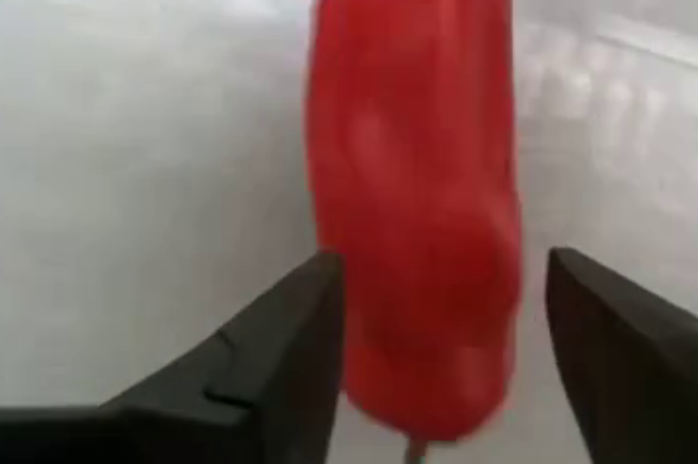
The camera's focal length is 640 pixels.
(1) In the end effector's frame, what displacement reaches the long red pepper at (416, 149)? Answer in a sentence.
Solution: Move 5 mm left, 19 mm up and 15 mm forward.
